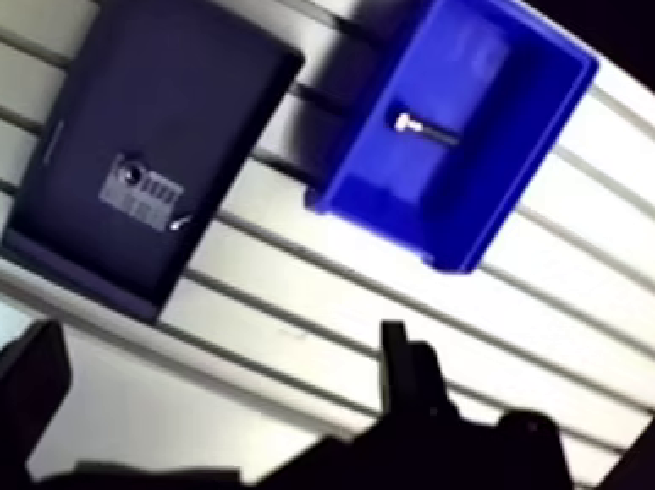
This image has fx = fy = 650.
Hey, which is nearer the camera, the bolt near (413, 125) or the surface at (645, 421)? the bolt near (413, 125)
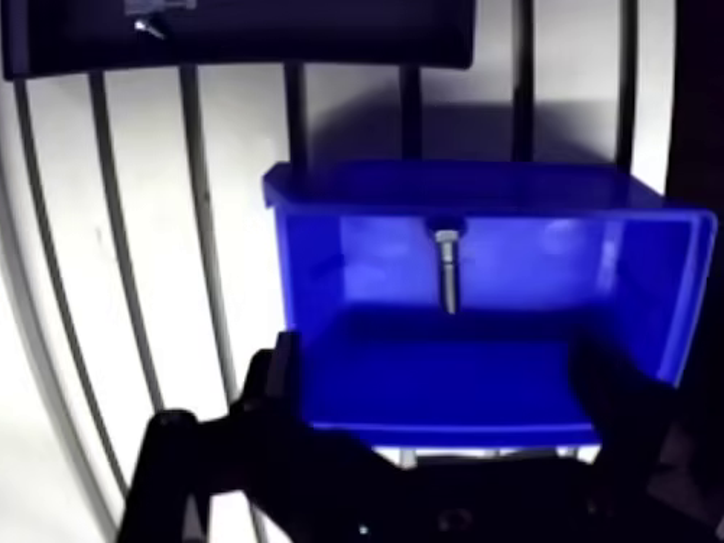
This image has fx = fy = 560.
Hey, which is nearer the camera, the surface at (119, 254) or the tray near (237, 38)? the tray near (237, 38)
